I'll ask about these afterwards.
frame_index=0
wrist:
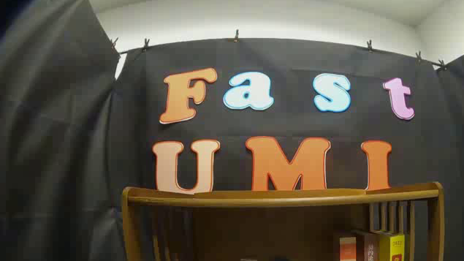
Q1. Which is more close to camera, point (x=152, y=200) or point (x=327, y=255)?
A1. point (x=152, y=200)

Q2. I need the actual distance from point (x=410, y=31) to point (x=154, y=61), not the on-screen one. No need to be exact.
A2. 2.62 meters

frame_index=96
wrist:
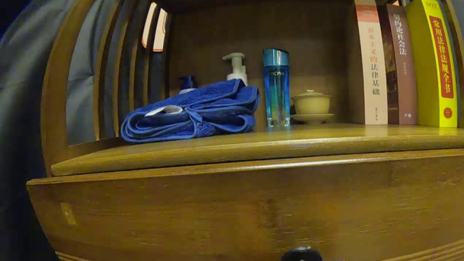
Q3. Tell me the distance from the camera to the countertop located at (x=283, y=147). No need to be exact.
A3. 0.17 meters

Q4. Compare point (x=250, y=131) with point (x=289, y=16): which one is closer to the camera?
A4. point (x=250, y=131)

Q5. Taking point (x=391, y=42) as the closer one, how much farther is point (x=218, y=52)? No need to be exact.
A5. 0.22 meters

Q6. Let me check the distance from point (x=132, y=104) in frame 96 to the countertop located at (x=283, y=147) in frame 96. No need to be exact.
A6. 0.34 meters

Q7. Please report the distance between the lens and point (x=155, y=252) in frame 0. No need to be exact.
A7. 0.43 meters

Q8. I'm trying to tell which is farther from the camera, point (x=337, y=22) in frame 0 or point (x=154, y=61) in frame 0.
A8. point (x=337, y=22) in frame 0

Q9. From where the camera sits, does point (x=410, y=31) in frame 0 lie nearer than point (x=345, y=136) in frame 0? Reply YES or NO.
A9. NO

